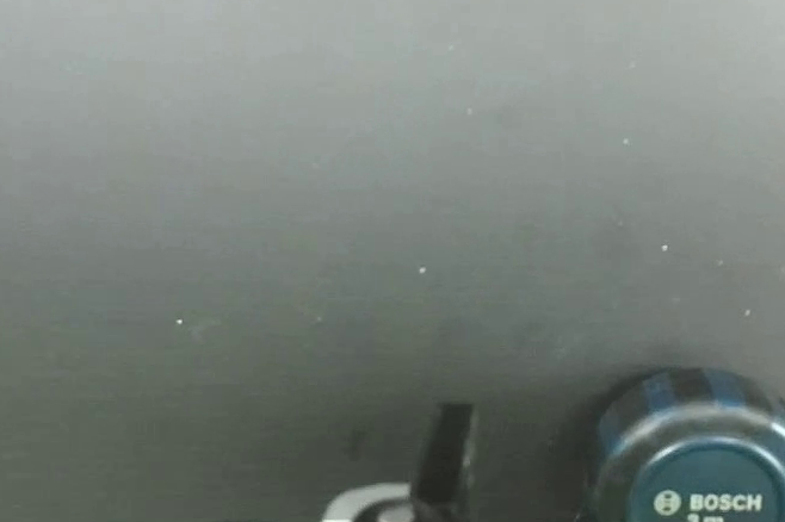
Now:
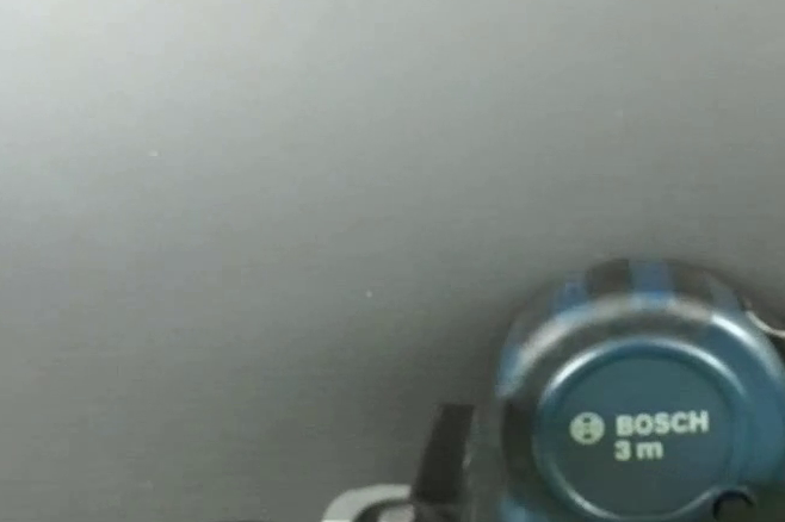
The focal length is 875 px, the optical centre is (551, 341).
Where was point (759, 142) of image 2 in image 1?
[310, 48]
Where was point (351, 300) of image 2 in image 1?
out of view
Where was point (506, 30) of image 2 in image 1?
out of view
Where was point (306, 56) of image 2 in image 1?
out of view
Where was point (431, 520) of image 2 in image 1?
on the gripper
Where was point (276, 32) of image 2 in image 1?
out of view
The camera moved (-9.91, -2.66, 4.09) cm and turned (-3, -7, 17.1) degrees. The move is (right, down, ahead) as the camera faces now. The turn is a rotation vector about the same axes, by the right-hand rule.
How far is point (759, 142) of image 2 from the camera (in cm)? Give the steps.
Match in image 1: (310, 48)
Lens distortion: small
Corrected for the turn = (310, 48) rotated by (3, 7, -17.1) degrees = (337, 74)
Shift in x = 337 - 759 = -422 px
Pixels from centre = 337 - 551 = -214 px
Depth = (focal length * move right - pixels from centre * move ahead) / shift = (875 * (-9.91) - (-214) * 4.09) / (-422) = (-8671.25 - (-875.26)) / (-422) = -7795.99 / (-422) = 18.5 cm
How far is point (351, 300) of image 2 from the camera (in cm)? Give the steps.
Match in image 1: out of view, so can't triangulate
Estimated depth ~ 19.7 cm
